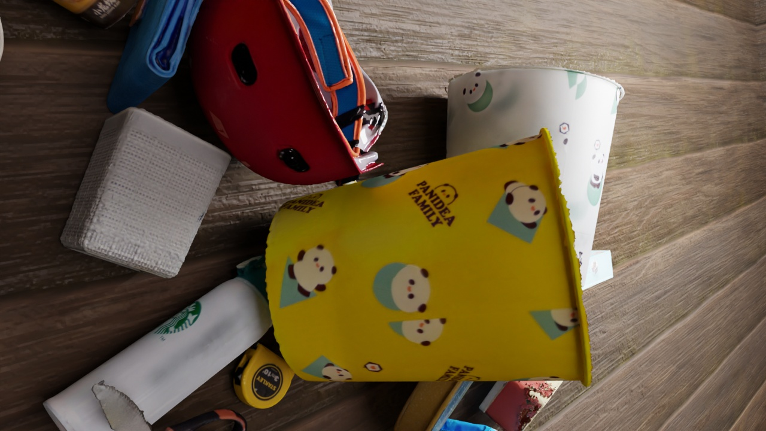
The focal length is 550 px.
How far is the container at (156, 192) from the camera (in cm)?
45.8
